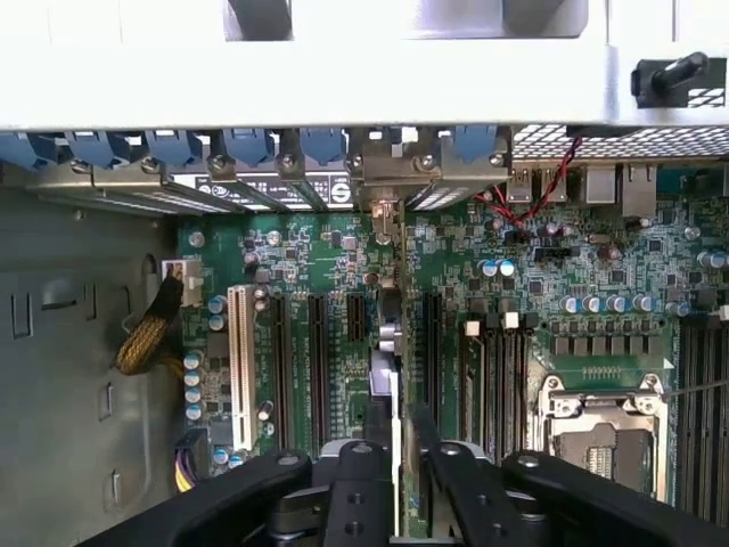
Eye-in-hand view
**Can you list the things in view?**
A metal computer case, a green circuit board, an upright card, expansion slots, a processor socket, cables, blue clips and a black gripper.

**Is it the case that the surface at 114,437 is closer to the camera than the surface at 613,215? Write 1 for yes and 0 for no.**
1

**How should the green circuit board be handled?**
By its edges, avoiding static.

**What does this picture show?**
A black gripper reaches into an open metal computer case, over an upright card fitted to the green circuit board inside.

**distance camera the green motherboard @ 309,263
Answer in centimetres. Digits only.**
24.1

